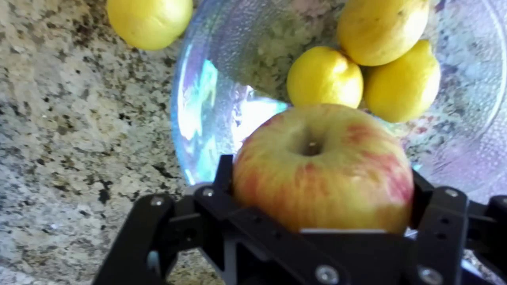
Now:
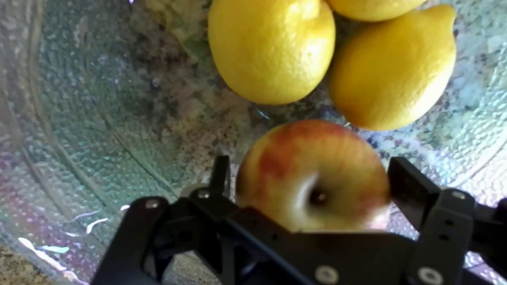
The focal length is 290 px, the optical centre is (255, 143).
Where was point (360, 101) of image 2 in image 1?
[385, 109]
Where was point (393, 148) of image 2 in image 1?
[427, 123]
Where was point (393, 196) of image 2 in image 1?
moved
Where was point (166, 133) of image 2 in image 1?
hidden
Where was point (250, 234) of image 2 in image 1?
on the gripper
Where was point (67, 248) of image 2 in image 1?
hidden
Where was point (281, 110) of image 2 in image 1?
hidden
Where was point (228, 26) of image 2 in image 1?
[297, 95]
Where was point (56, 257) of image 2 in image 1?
hidden
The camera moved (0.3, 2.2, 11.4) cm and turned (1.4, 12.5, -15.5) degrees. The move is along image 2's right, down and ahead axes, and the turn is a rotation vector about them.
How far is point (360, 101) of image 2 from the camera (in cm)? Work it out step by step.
In image 1: (385, 109)
Lens distortion: small
With the camera's turn undone = (385, 109) rotated by (-1.4, -12.5, 15.5) degrees = (318, 143)
Shift in x = 318 - 360 = -42 px
Pixels from centre = 318 - 255 = 63 px
Depth = (focal length * move right - pixels from centre * move ahead) / shift = (290 * 0.3 - 63 * 11.4) / (-42) = (87 - 718.2) / (-42) = -631.2 / (-42) = 15.0 cm
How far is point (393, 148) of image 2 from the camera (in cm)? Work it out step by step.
In image 1: (427, 123)
Lens distortion: small
With the camera's turn undone = (427, 123) rotated by (-1.4, -12.5, 15.5) degrees = (349, 166)
Shift in x = 349 - 393 = -44 px
Pixels from centre = 349 - 255 = 94 px
Depth = (focal length * move right - pixels from centre * move ahead) / shift = (290 * 0.3 - 94 * 11.4) / (-44) = (87 - 1071.6) / (-44) = -984.6 / (-44) = 22.4 cm
